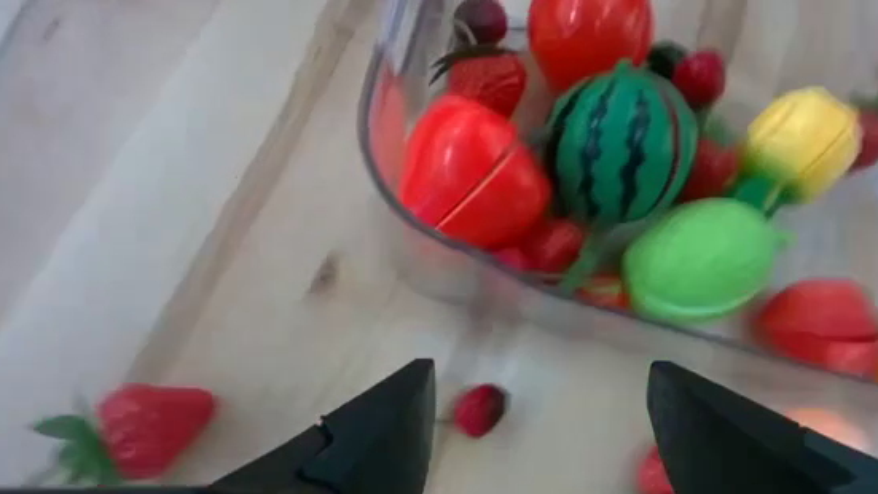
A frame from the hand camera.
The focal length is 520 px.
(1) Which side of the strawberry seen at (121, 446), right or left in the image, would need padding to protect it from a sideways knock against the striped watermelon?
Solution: Right.
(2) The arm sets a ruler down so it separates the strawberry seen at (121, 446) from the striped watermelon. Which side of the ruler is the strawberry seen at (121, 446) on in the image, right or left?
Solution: Left.
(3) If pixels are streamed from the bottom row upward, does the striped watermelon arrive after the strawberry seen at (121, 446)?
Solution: Yes.
